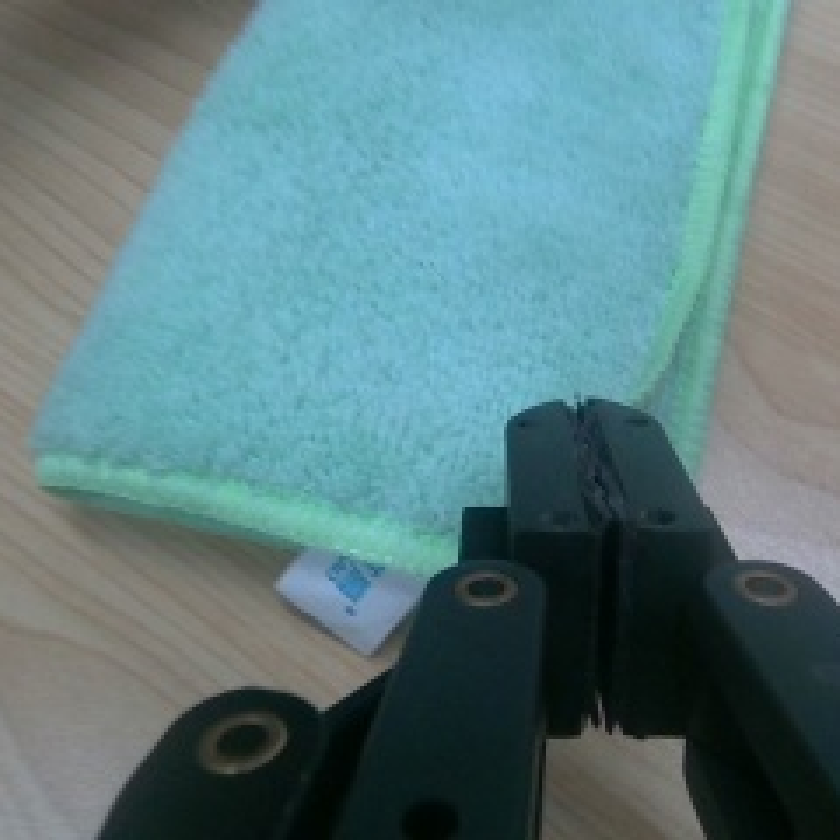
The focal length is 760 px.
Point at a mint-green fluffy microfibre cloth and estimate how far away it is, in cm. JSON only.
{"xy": [432, 250], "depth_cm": 16.5}
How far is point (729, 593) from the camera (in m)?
0.070
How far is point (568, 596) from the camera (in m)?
0.078
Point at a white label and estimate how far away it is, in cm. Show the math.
Position in the image: (358, 596)
Edges: (323, 626), (368, 563)
Size in the image = √((368 - 323)² + (626 - 563)²) = 77 px
Physical size ≈ 1.3 cm
Distance = focal length · physical size / size in the image = 760 · 1.3 / 77 = 12.8 cm
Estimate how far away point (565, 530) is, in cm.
7.7
